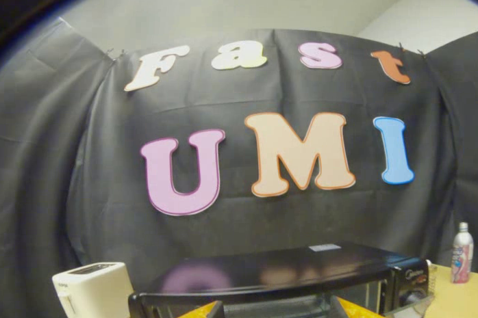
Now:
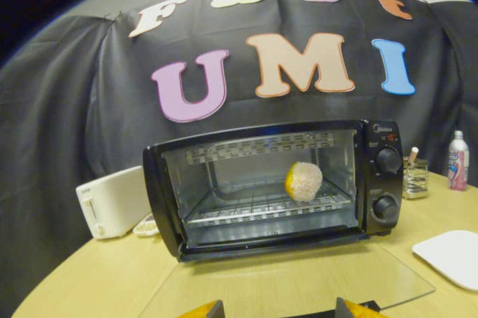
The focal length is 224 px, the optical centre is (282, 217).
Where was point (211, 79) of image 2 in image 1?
[204, 167]
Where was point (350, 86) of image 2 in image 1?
[351, 181]
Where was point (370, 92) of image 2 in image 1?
[370, 186]
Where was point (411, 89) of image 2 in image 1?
[410, 175]
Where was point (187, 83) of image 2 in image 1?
[178, 167]
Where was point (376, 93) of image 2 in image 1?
[376, 186]
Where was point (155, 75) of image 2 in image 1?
[144, 150]
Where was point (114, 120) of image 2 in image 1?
[99, 195]
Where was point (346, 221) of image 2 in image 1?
out of view
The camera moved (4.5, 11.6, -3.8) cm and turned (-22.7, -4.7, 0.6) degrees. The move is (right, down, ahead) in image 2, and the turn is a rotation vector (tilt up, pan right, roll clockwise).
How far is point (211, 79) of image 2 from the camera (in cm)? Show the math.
In image 1: (204, 167)
Lens distortion: too large to triangulate
Depth by eye ≈ 59.8 cm
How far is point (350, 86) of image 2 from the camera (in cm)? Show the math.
In image 1: (351, 181)
Lens distortion: too large to triangulate
Depth by eye ≈ 63.5 cm
